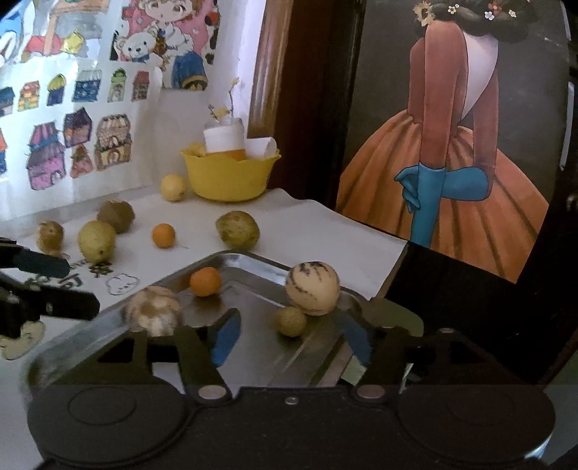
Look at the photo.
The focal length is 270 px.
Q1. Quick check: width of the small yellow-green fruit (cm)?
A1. 3 cm

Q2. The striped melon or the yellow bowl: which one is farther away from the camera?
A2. the yellow bowl

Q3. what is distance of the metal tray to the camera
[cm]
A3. 22 cm

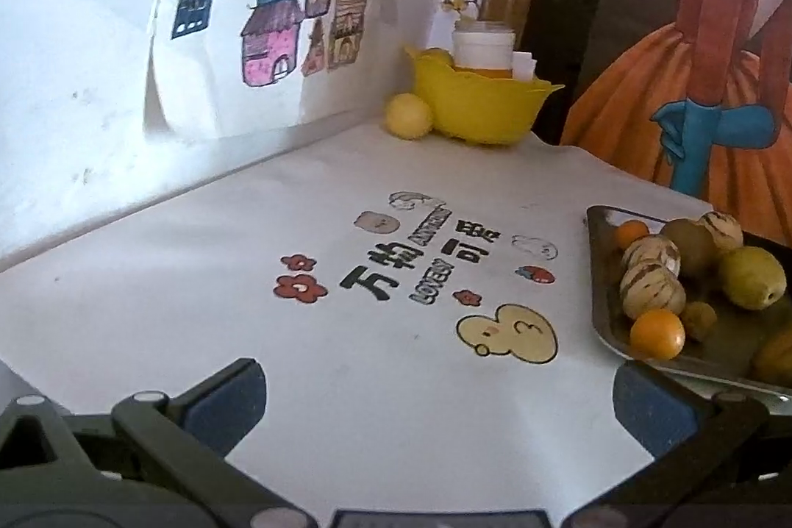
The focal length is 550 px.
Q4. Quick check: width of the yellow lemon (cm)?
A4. 6 cm

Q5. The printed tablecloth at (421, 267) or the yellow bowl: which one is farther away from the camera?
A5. the yellow bowl

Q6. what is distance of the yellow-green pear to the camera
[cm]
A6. 40 cm

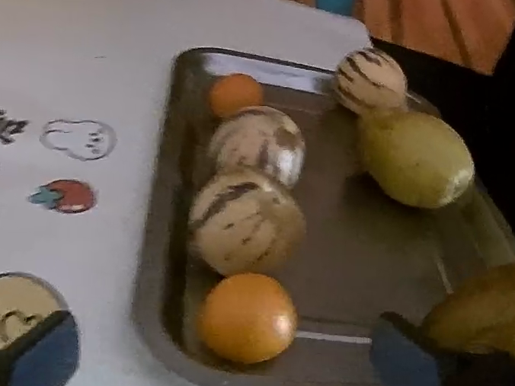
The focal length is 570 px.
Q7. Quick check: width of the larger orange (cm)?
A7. 3 cm

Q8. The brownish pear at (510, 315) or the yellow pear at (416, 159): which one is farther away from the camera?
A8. the yellow pear

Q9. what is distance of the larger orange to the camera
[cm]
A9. 20 cm

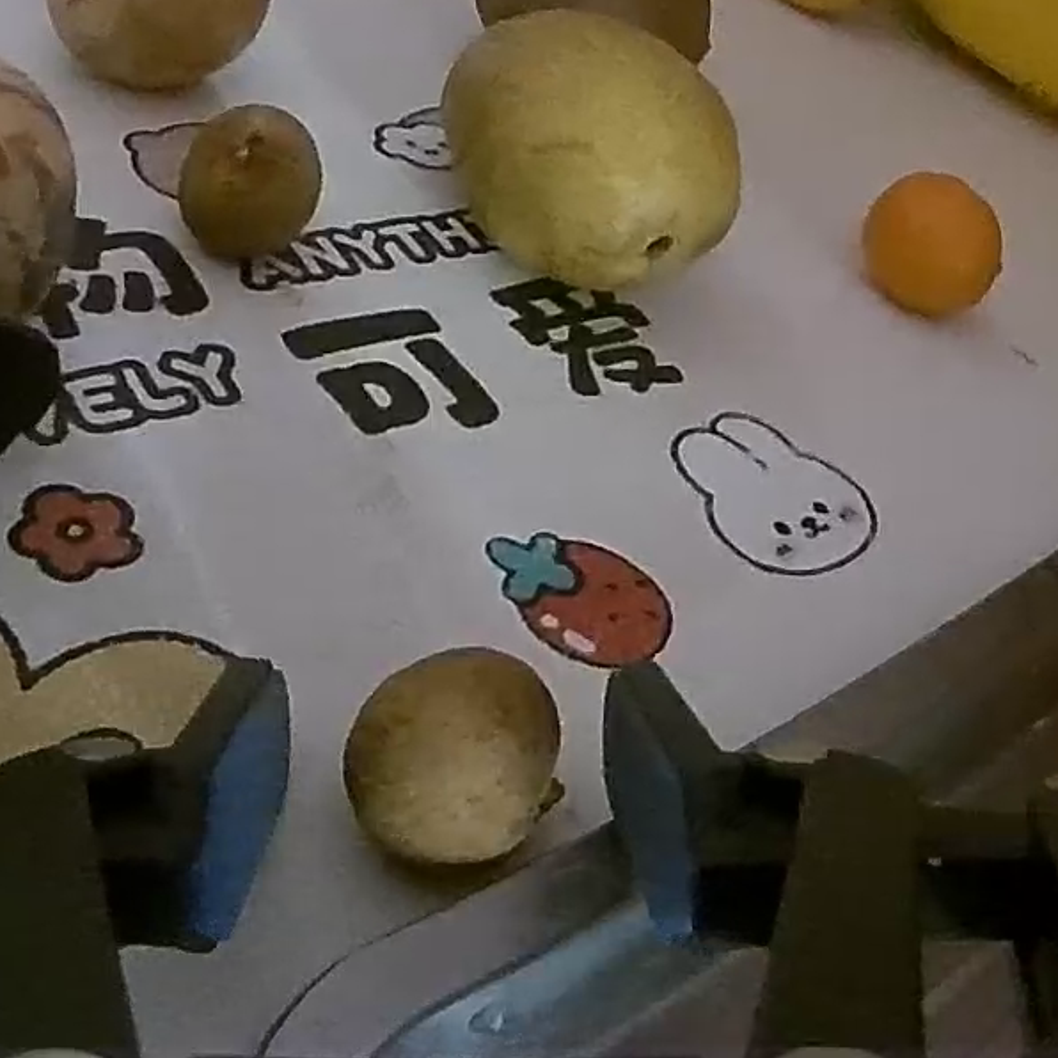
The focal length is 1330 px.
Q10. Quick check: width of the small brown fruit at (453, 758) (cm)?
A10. 3 cm

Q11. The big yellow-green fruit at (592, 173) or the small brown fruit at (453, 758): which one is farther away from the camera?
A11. the big yellow-green fruit

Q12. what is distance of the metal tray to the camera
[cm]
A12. 20 cm

